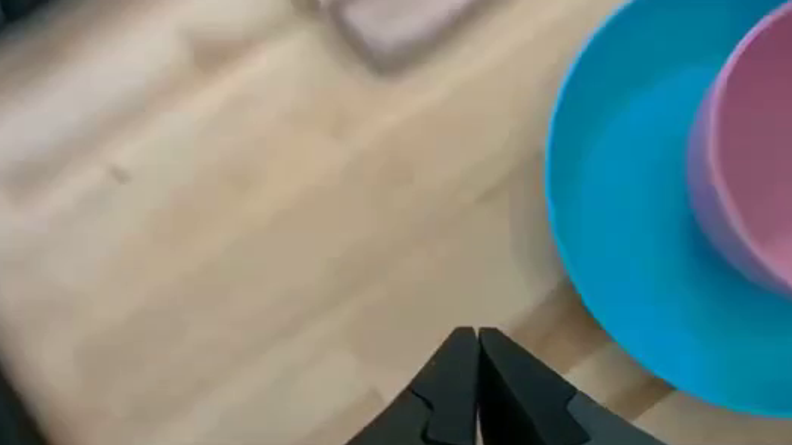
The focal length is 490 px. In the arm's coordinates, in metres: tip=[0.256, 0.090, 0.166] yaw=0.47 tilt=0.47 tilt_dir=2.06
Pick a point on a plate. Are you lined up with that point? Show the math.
Plate: pixel (635, 250)
Spot straight below the gripper: (461, 338)
Offset right in the image ≈ 0.102 m
Offset up in the image ≈ 0.051 m
Image right, in the arm's axes = (cos(yaw), sin(yaw)) = (cos(0.47), sin(0.47)) = (0.892, 0.453)
Image up, in the arm's axes = (-sin(yaw), cos(yaw)) = (-0.453, 0.892)
Move = offset right · image right + offset up · image up = 0.102 · (0.892, 0.453) + 0.051 · (-0.453, 0.892) = (0.068, 0.092) m
Target = tip + move = (0.256, 0.090) + (0.068, 0.092) = (0.324, 0.182) m
Length of the move = √(0.068² + 0.092²) = 0.114 m
Lined up (within 0.02 m)? 0.114 ≥ 0.02, so no
